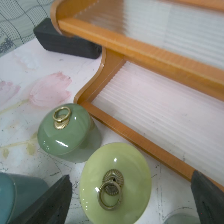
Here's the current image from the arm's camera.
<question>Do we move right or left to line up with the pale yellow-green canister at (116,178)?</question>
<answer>Left.</answer>
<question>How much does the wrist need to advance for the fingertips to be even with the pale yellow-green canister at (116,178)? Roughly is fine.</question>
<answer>2 centimetres.</answer>
